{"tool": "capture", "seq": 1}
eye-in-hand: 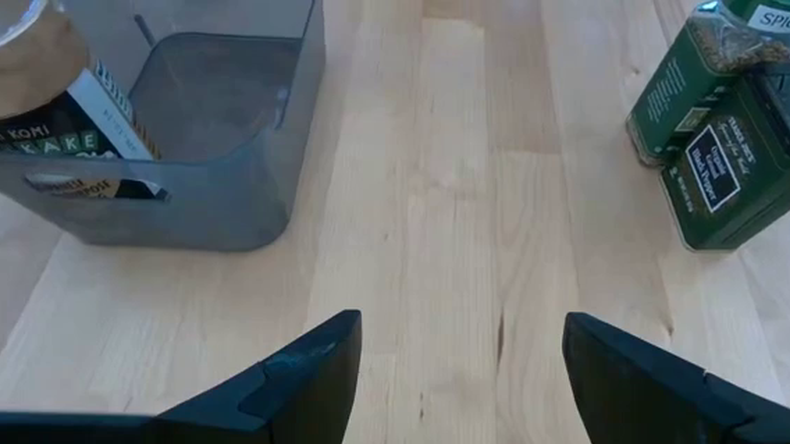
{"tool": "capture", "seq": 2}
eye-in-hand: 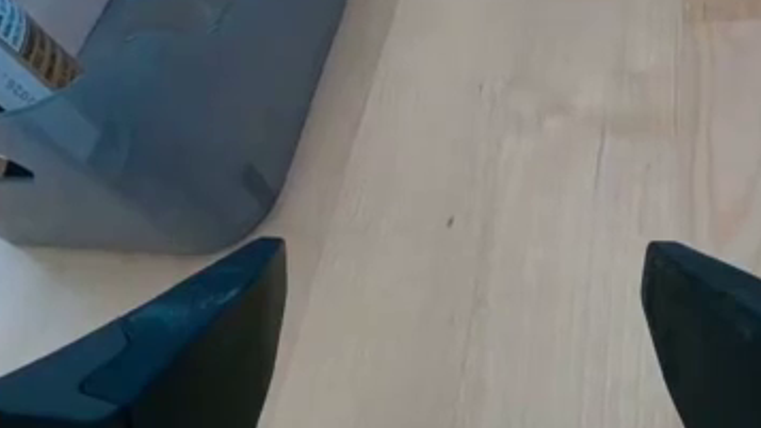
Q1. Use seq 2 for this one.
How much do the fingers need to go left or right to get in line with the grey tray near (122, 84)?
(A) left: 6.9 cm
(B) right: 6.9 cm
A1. A

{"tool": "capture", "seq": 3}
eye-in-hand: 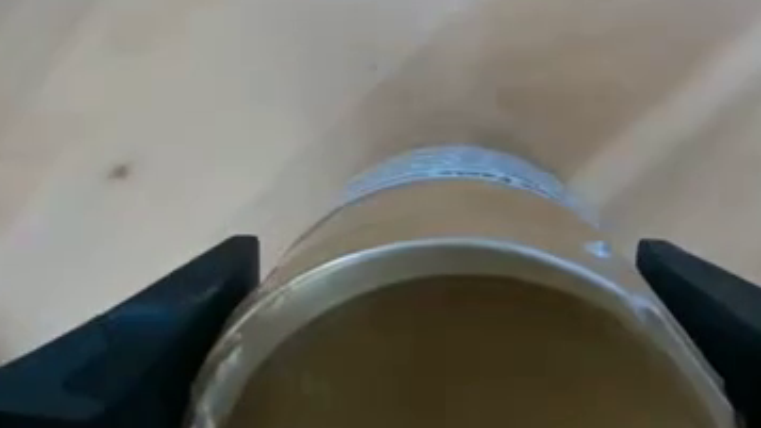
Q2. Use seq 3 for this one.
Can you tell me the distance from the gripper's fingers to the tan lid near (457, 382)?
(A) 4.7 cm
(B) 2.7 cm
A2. B

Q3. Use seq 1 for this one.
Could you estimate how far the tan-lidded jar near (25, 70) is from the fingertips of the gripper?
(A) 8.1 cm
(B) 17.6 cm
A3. B

